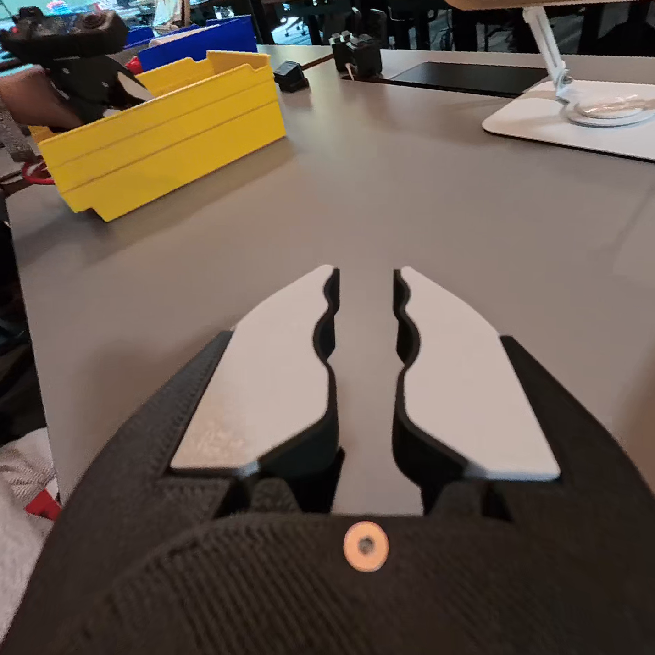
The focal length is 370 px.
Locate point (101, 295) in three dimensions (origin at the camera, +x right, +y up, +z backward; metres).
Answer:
(-0.205, 0.034, -0.364)

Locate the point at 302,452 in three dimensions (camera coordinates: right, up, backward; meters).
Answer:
(-0.004, -0.022, -0.072)

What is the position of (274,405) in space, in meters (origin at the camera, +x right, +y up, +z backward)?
(-0.010, -0.015, -0.079)

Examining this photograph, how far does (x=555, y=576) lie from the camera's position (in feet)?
0.16

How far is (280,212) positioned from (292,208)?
1.4 cm

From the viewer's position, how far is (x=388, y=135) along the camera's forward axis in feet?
1.47

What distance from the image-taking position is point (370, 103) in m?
0.54

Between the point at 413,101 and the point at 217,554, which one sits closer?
the point at 217,554

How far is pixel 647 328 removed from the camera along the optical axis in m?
0.19

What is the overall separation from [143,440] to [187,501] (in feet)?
0.05

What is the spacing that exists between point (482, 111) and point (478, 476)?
50.1cm

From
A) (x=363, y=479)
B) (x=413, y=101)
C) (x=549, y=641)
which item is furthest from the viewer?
(x=413, y=101)

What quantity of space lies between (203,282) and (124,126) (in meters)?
0.23

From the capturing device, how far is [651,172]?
27.1 centimetres

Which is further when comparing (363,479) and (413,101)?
(413,101)

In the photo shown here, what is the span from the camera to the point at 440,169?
0.36m

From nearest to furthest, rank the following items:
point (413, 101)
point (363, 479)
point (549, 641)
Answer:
1. point (549, 641)
2. point (363, 479)
3. point (413, 101)

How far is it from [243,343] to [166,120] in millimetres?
447

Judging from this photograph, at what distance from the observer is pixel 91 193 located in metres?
0.44

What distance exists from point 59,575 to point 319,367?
51mm

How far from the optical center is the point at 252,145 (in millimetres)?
510

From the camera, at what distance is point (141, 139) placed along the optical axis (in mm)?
429
